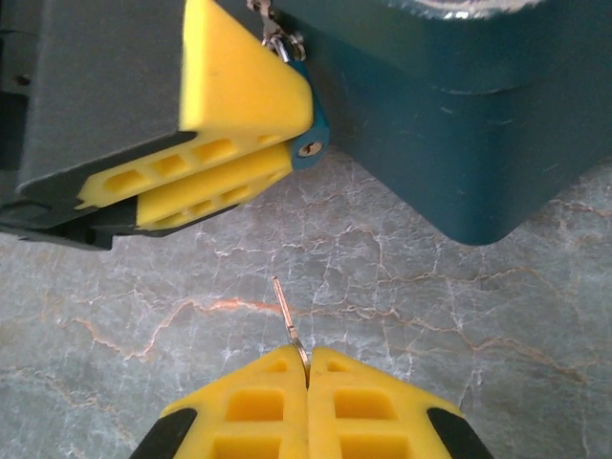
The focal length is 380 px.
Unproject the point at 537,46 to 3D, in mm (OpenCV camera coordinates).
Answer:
(36, -28, 58)

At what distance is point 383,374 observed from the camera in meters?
0.077

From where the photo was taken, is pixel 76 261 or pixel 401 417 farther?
pixel 76 261

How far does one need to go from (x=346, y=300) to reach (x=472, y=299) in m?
0.052

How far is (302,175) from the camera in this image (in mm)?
203

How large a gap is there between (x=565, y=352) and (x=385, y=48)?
10.9cm

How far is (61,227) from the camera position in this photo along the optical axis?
113 mm

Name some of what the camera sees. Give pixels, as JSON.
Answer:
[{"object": "key", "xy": [284, 311]}]

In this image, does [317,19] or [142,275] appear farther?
[142,275]

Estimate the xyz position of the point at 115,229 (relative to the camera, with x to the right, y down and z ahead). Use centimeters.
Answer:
(-6.5, 0.1, 12.5)

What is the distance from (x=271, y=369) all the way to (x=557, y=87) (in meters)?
0.080

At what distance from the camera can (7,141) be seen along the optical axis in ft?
0.283

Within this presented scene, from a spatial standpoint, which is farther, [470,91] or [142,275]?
[142,275]

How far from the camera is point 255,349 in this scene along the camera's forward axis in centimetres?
17.9

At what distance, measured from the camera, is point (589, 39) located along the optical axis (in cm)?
6.4

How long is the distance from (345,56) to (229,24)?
0.030m

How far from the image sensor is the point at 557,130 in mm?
82

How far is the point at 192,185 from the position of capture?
11.5 cm
